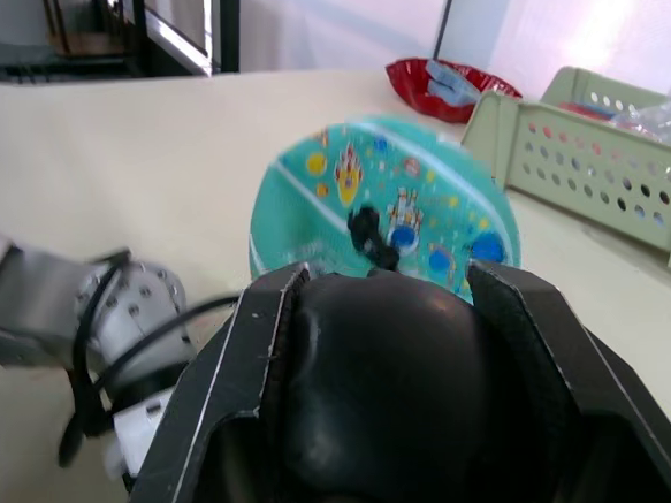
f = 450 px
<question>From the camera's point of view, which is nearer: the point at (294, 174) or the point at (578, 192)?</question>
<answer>point at (294, 174)</answer>
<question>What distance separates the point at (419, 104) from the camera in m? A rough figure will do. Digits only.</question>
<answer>0.70</answer>
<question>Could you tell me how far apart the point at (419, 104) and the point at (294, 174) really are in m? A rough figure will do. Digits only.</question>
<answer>0.47</answer>
